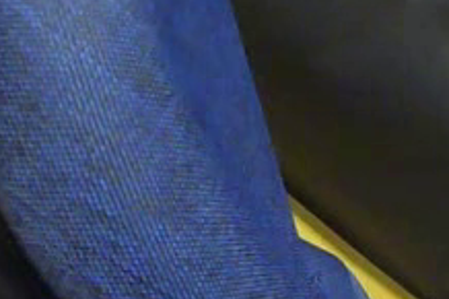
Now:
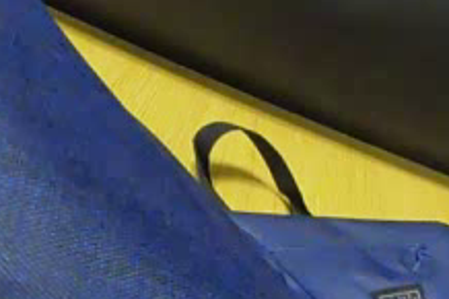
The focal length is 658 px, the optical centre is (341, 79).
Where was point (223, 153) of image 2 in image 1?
hidden
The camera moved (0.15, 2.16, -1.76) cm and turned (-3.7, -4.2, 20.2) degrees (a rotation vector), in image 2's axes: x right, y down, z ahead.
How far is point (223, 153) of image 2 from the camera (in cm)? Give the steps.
In image 1: hidden, so can't triangulate
Estimated depth ≈ 50.4 cm
